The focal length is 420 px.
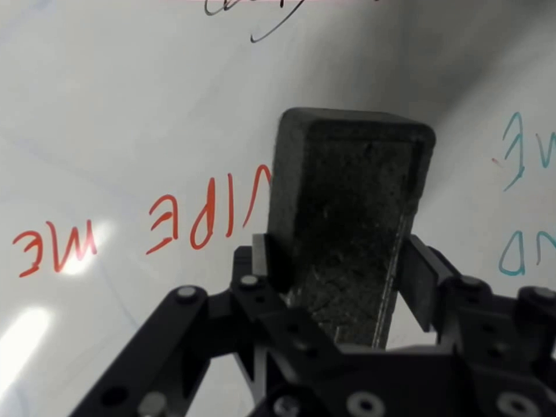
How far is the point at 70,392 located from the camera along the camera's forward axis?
9.03 inches

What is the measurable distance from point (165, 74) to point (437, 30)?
0.16 m

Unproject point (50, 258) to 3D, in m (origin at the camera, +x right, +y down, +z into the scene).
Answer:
(-0.121, 0.026, 0.217)

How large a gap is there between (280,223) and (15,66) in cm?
15.7

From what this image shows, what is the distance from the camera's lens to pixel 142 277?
23.1cm

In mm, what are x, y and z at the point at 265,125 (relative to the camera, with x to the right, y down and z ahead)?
(-7, -47, 236)

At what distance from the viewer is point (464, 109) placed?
26.6 centimetres

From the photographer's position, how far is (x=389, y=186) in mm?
146

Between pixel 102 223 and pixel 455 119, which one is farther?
pixel 455 119

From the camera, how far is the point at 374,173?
144mm

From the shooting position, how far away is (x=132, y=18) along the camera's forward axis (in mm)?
211

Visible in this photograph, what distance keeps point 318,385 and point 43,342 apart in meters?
0.20

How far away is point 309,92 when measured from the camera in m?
0.24

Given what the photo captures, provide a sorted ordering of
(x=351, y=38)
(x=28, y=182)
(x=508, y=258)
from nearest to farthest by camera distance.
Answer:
(x=28, y=182) < (x=351, y=38) < (x=508, y=258)

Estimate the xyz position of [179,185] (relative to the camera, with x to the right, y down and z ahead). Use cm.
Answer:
(-5.4, -1.3, 22.8)

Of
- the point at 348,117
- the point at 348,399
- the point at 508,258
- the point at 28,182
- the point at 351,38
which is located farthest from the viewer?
the point at 508,258

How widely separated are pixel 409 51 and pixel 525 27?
80 millimetres

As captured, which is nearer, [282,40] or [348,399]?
[348,399]

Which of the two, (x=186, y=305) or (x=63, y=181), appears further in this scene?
(x=63, y=181)

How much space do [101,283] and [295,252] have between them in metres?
0.13

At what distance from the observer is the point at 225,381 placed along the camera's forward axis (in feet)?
0.84

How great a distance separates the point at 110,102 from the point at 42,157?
0.04m

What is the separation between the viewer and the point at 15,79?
20.2cm
